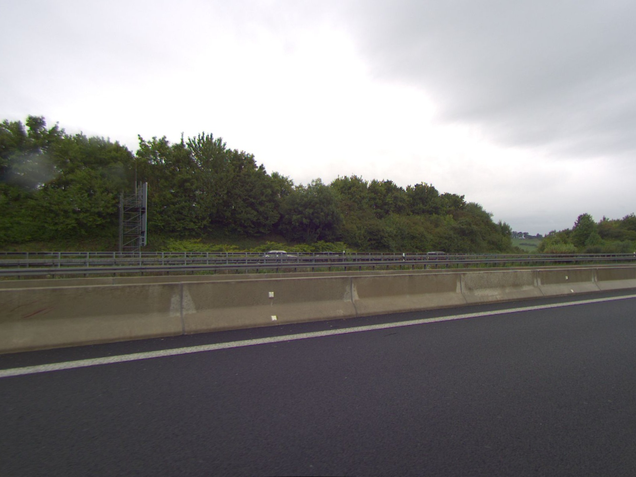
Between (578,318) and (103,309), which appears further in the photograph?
(578,318)

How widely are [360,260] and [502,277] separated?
17.1 meters

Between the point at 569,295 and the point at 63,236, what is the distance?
41.3m

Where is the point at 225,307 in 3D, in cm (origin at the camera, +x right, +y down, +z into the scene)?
(-162, 115, 679)

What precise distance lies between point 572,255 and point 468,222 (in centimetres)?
2256

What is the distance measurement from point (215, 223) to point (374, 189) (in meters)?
30.1

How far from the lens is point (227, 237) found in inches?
1855

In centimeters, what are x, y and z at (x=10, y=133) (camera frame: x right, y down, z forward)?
(-3052, -1000, 3817)

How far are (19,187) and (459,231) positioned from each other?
197 feet

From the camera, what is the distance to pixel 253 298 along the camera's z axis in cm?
711

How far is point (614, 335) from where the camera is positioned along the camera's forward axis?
6631 mm

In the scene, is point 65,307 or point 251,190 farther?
point 251,190

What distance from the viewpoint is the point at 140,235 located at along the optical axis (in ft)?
124

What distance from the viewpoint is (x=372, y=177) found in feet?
221

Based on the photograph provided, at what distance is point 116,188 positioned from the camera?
136 feet

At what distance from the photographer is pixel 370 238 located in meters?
55.9

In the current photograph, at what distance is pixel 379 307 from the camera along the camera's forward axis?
851cm

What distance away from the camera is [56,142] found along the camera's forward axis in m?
37.1

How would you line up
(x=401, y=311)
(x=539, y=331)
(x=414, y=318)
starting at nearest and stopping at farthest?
(x=539, y=331), (x=414, y=318), (x=401, y=311)

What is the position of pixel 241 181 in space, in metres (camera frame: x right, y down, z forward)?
(-9.32, -6.66, 47.49)

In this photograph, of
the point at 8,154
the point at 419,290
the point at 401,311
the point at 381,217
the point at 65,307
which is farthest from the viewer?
the point at 381,217

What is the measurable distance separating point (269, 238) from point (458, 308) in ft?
138

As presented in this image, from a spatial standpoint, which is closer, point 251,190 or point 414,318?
point 414,318
